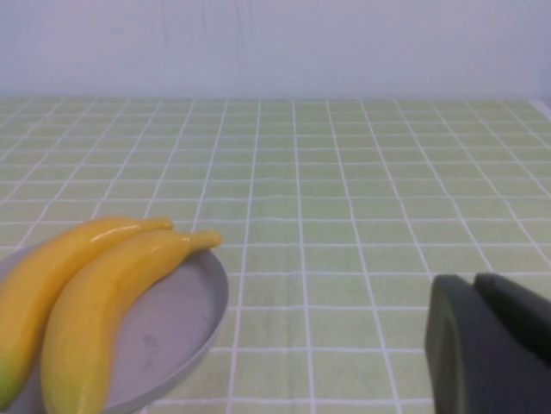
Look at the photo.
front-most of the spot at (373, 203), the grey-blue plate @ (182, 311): The grey-blue plate @ (182, 311).
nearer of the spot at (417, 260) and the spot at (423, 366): The spot at (423, 366).
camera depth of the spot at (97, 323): 28.7 cm.
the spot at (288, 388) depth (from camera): 32.1 cm.
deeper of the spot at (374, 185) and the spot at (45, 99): The spot at (45, 99).
